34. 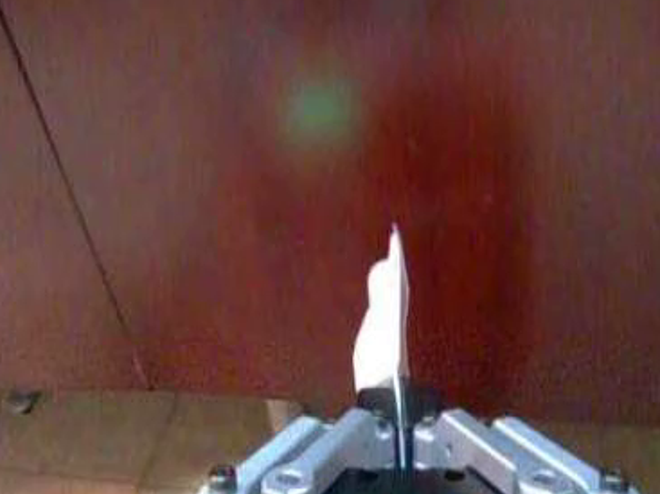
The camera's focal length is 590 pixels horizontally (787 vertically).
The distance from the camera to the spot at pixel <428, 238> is 19 inches.
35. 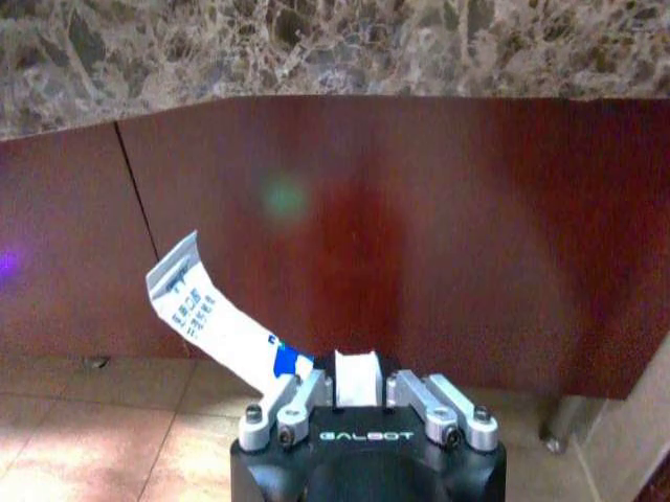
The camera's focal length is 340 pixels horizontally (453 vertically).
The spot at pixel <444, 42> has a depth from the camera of 13 inches.
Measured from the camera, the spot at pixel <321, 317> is 22 inches away.
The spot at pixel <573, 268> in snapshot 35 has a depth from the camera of 19 inches.
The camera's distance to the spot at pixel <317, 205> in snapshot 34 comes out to 19 inches.
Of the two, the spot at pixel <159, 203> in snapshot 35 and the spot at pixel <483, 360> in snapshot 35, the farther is the spot at pixel <483, 360> in snapshot 35.
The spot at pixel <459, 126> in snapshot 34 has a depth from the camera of 17 inches.
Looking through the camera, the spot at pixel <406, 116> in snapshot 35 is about 16 inches away.
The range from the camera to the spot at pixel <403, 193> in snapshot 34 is 18 inches.
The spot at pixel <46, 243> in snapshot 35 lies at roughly 22 inches from the camera.
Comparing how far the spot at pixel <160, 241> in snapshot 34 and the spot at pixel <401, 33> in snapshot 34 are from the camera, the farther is the spot at pixel <160, 241> in snapshot 34.
